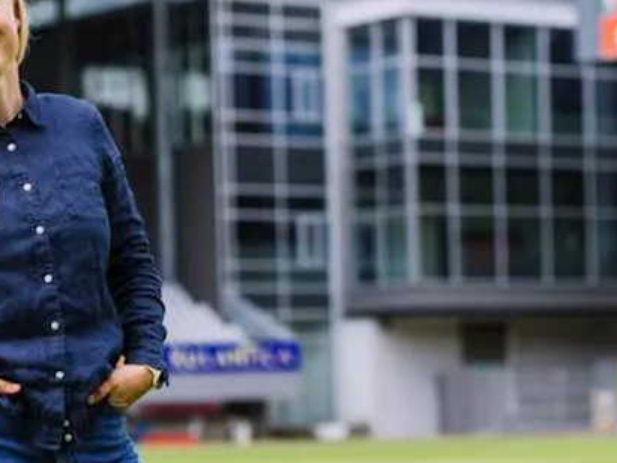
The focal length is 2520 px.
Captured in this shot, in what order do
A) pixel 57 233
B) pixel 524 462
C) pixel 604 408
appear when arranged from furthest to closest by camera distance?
pixel 604 408 > pixel 524 462 > pixel 57 233

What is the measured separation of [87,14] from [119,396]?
58.7 m

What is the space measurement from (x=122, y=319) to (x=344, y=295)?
186ft

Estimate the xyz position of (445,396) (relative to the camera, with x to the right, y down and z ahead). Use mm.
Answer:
(3354, 4039, 61709)

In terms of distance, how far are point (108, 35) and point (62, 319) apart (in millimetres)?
58438

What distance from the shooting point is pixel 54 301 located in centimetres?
497

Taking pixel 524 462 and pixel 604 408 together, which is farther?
pixel 604 408

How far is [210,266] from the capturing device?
6073cm

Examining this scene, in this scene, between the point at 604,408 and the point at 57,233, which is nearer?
the point at 57,233

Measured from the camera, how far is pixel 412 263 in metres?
60.5

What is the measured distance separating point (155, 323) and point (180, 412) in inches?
2044

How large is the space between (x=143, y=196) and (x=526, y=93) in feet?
32.6

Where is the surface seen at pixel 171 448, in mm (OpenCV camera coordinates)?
(-2745, 4367, 50817)

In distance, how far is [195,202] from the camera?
61.4 m

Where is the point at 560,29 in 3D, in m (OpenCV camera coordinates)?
(6.30, -5.05, 62.73)

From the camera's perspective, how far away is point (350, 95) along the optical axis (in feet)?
204

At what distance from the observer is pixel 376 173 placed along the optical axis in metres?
61.5

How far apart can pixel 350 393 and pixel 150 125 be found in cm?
820

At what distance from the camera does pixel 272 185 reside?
61.6 metres

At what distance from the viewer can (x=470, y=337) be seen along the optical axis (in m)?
63.0

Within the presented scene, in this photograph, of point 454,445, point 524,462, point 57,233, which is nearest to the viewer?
point 57,233

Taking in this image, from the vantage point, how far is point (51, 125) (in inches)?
203
